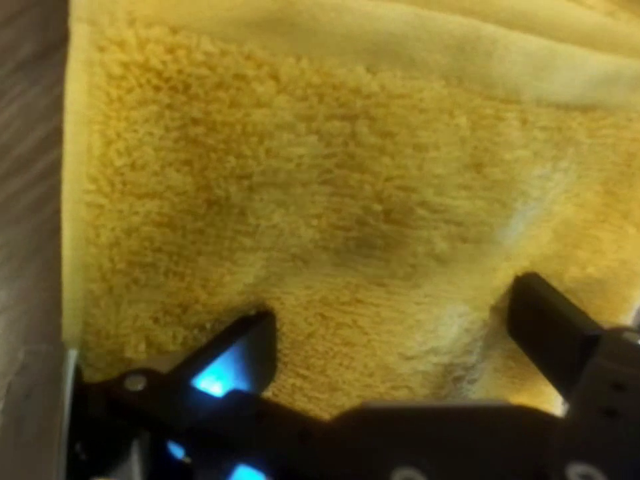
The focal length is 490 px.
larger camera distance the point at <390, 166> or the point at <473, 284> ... point at <473, 284>
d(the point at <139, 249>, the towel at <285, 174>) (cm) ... 4.3
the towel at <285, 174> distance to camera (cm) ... 12.7
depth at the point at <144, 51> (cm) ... 10.5
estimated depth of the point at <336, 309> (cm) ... 15.0
